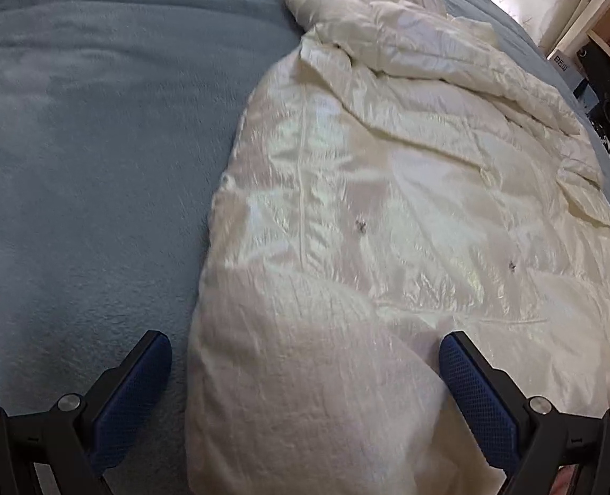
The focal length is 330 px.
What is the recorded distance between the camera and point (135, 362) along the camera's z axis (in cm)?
8.7

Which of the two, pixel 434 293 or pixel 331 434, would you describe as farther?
pixel 434 293

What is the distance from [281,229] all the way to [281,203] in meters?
0.01

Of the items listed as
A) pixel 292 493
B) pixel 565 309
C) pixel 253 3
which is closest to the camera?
pixel 292 493

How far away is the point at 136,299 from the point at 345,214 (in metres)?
0.10

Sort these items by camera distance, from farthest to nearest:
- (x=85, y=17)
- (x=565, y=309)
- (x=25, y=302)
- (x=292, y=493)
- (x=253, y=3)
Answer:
(x=253, y=3), (x=85, y=17), (x=565, y=309), (x=25, y=302), (x=292, y=493)

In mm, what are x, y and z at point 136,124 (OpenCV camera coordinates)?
(-111, -81, 184)

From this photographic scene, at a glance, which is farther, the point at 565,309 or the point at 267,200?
the point at 565,309

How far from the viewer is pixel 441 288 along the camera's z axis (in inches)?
5.83

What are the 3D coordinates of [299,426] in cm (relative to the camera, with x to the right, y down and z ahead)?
(-0.1, 5.0, 8.2)

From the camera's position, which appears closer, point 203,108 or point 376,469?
point 376,469

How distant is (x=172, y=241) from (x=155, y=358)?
7.2 centimetres

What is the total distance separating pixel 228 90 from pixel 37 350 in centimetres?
21.3

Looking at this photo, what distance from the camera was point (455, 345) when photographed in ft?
0.33

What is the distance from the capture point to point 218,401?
0.09 metres

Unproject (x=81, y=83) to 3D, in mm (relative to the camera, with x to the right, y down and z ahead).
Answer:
(-171, -126, 184)

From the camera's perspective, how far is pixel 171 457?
0.10m

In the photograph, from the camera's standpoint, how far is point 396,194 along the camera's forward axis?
177 mm

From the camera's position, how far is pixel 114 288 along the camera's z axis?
0.448ft

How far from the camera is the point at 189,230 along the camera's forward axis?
0.16 meters

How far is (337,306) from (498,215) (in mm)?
177

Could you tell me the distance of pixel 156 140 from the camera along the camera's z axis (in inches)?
7.24

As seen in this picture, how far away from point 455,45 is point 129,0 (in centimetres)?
36.8
